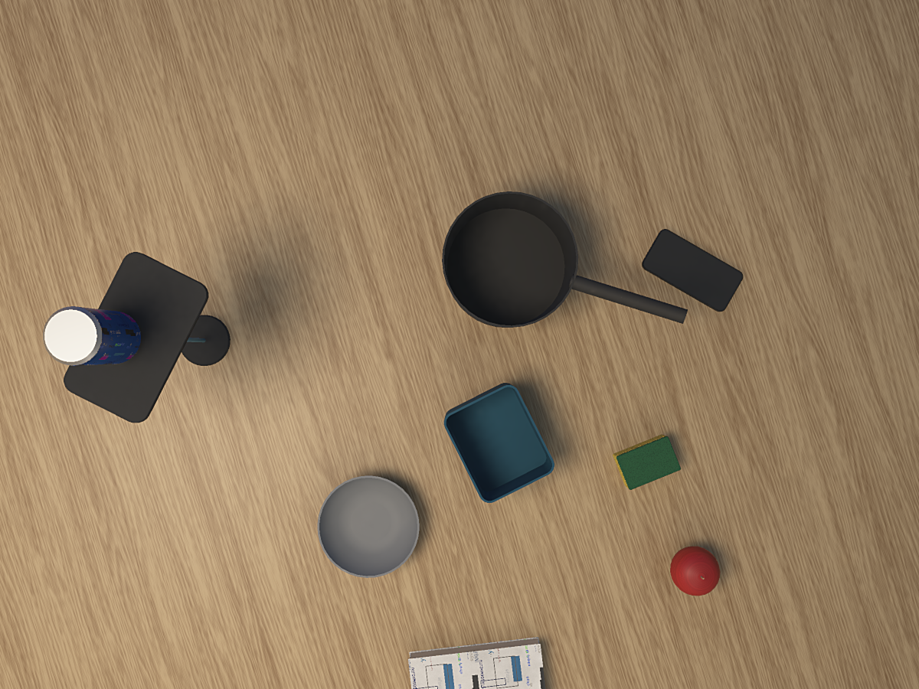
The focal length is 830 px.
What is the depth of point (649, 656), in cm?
132.8
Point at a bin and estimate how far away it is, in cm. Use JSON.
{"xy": [498, 442], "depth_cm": 132.8}
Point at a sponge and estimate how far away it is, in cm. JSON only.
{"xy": [646, 462], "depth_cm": 129.5}
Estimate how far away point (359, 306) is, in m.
1.333
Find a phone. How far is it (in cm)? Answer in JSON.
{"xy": [692, 270], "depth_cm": 132.5}
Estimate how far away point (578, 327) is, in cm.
133.3
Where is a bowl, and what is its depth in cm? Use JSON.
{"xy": [367, 527], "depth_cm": 132.6}
